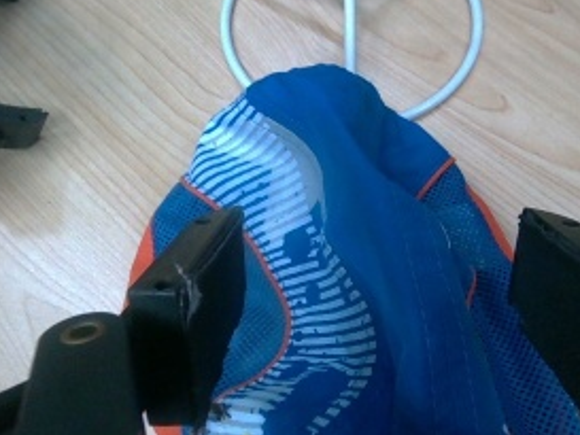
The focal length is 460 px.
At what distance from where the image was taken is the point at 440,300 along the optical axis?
98 mm

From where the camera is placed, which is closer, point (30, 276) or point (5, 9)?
point (30, 276)

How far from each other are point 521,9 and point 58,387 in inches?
10.58

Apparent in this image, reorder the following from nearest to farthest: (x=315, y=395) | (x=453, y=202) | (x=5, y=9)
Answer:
1. (x=315, y=395)
2. (x=453, y=202)
3. (x=5, y=9)

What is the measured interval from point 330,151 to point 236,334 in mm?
75

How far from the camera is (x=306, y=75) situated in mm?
148

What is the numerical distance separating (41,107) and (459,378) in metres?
0.243

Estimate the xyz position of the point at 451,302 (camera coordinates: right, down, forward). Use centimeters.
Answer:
(3.6, 1.9, 9.9)

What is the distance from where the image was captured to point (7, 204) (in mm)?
233

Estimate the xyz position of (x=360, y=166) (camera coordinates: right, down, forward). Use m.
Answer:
(0.018, -0.013, 0.113)

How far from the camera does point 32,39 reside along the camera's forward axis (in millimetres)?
263

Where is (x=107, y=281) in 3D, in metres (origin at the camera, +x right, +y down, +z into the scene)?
(-0.082, 0.029, 0.216)

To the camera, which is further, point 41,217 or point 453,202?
point 41,217

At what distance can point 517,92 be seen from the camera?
22.2 cm

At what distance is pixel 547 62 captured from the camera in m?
0.225

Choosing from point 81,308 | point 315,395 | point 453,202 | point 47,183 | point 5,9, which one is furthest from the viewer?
point 5,9

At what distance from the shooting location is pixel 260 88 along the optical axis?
0.161m

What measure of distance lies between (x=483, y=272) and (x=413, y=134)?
0.200 ft

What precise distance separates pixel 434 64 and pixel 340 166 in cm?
13.8

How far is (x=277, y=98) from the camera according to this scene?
0.156 meters

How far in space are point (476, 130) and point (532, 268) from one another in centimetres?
14.8

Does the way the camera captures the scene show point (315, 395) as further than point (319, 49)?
No

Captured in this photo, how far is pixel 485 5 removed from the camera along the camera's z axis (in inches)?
9.40
